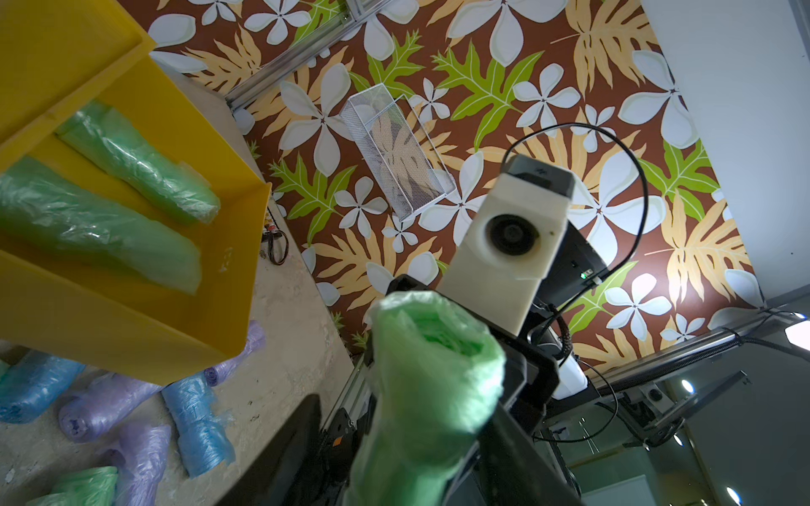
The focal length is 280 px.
[request] What's the distance between the gripper's fingertips and the green roll seen at (88, 232)? (in meters)
[reply] 0.197
[request] What's the distance between the gripper's fingertips and the lilac roll seen at (111, 397)? (in meters)
[reply] 0.315
[request] What's the distance between the gripper's fingertips and the blue roll seen at (206, 448)? (in meters)
[reply] 0.340
